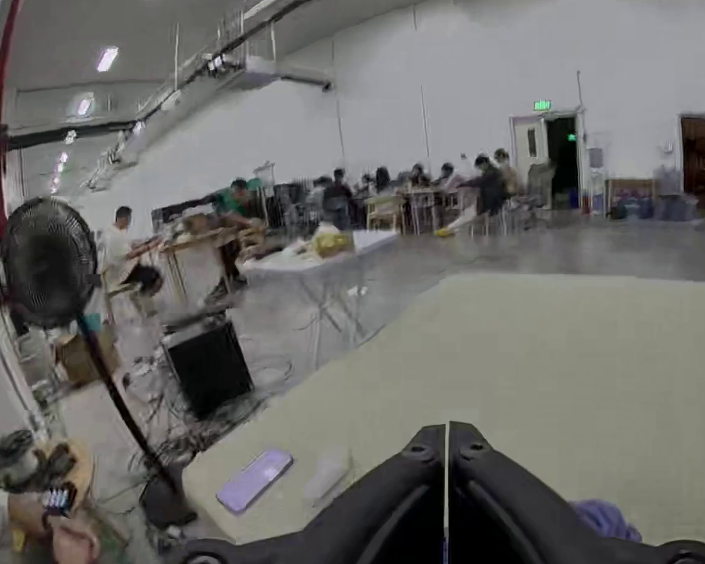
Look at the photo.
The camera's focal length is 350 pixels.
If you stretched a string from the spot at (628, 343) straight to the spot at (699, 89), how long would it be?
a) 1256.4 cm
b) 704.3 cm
b
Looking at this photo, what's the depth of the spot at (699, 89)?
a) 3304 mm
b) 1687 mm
a
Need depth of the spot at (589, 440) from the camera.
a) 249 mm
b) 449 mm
b
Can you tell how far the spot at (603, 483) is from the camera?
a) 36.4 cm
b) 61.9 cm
a
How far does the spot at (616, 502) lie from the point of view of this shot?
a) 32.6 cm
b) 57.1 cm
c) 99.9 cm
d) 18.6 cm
a
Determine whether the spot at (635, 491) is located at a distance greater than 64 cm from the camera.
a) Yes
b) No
b
